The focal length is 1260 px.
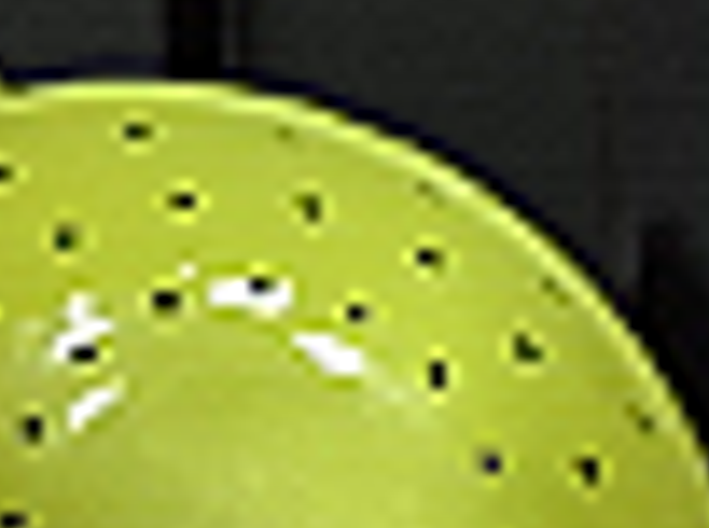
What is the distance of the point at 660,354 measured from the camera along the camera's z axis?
0.409 metres

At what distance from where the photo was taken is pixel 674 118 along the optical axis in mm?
418

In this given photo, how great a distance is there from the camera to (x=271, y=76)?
562 mm

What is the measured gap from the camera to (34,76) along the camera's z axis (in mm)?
580

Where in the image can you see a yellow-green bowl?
[145, 465]

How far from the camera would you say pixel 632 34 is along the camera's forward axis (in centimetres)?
42.9

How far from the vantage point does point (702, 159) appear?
0.412 m
